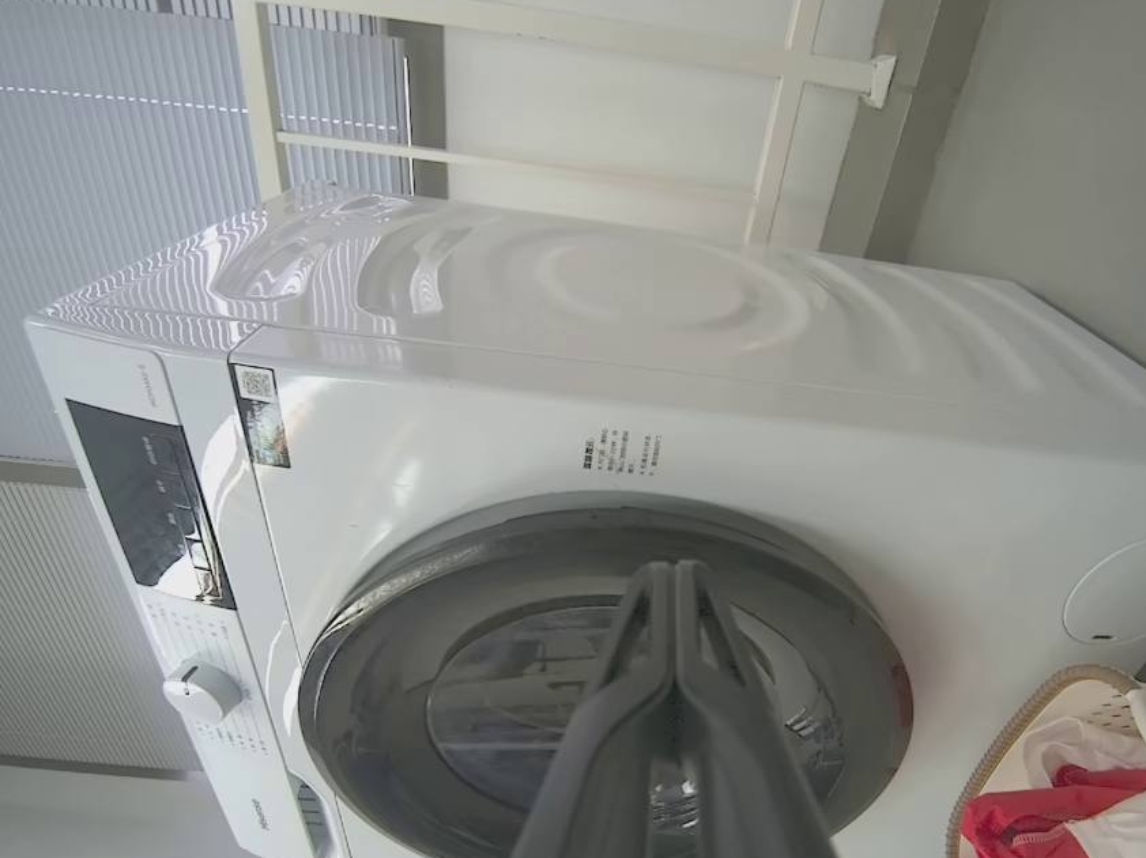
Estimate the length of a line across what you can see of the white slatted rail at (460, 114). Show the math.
Physical size ≈ 87.4 cm
Endpoints: (248, 114), (796, 114)
Apparent size = 796 − 248 = 548 px
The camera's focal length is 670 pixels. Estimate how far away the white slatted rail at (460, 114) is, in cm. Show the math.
Distance = focal length × physical size ÷ apparent size = 670 × 87.4 ÷ 548 = 106.9 cm
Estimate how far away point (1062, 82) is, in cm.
76.2
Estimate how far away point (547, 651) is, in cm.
53.8
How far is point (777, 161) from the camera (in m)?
1.169
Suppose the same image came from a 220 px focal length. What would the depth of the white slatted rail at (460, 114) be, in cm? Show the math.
Distance = focal length × physical size ÷ apparent size = 220 × 87.4 ÷ 548 = 35.1 cm
